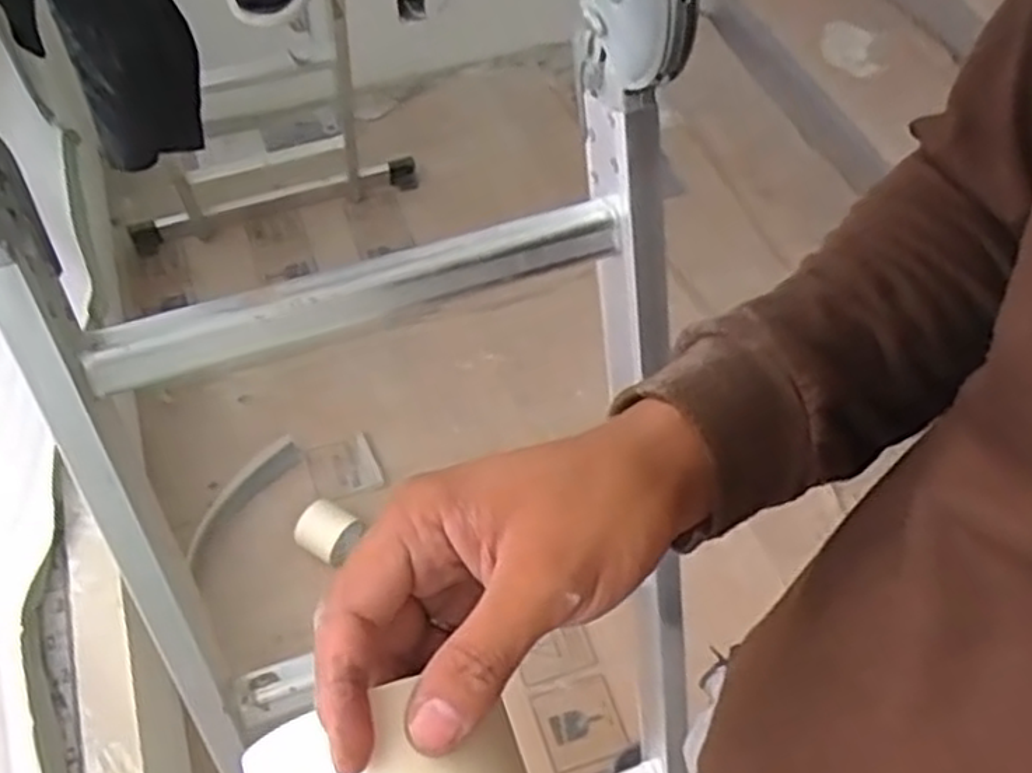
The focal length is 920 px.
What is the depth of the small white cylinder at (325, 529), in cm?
140.8
